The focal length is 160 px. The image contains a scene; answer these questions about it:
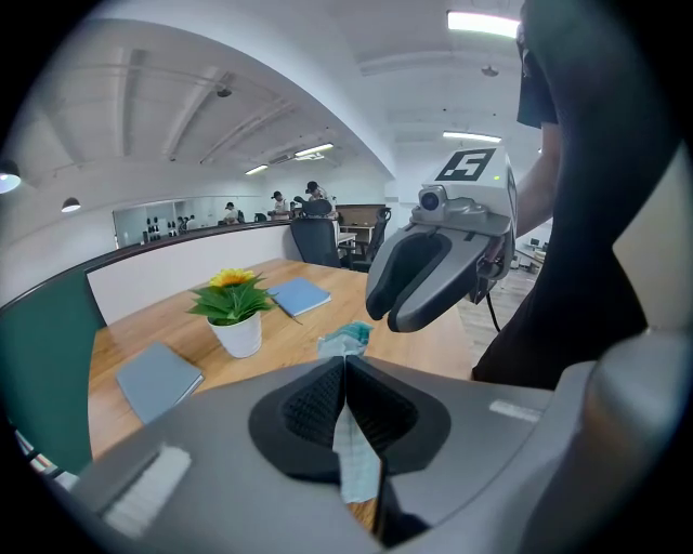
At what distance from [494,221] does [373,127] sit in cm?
312.2

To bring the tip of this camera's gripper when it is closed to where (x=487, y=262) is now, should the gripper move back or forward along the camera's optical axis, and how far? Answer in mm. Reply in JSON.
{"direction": "forward", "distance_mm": 21}

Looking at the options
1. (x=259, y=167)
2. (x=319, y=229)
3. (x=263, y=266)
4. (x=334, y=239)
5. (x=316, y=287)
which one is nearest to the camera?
(x=316, y=287)

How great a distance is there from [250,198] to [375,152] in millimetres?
4713

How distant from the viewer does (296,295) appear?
20.85 inches

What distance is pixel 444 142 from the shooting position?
2.876m

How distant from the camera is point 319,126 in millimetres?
2845

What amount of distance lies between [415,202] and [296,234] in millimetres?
3660

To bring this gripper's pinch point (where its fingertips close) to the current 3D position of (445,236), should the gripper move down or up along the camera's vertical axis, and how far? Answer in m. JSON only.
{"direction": "up", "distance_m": 0.087}

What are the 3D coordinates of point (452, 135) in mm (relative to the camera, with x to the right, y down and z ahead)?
(2066, -2697, 2263)

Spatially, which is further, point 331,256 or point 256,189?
point 256,189

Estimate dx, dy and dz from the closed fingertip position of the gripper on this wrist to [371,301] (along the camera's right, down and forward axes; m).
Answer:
(0.013, -0.032, 0.018)

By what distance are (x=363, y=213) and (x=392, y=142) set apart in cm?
186.8

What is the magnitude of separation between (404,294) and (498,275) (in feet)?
0.356

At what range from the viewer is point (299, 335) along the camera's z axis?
1.222 ft

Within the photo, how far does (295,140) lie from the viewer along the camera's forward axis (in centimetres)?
345.2

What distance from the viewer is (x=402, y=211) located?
151.83 inches

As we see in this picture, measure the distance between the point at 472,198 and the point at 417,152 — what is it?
4.577 metres

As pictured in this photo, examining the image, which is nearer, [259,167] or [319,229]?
[319,229]

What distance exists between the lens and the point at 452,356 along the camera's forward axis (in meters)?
0.300

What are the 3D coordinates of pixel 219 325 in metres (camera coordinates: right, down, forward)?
(-0.230, 0.093, 0.248)

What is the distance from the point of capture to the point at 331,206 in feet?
4.255

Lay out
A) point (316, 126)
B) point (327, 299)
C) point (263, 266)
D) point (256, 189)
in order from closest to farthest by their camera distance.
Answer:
point (327, 299) → point (263, 266) → point (316, 126) → point (256, 189)

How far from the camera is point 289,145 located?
12.206 ft

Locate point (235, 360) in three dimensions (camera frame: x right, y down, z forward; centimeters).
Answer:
(-23.1, 18.2, 28.2)

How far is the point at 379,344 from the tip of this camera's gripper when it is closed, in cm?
27.1

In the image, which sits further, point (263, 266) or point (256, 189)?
point (256, 189)
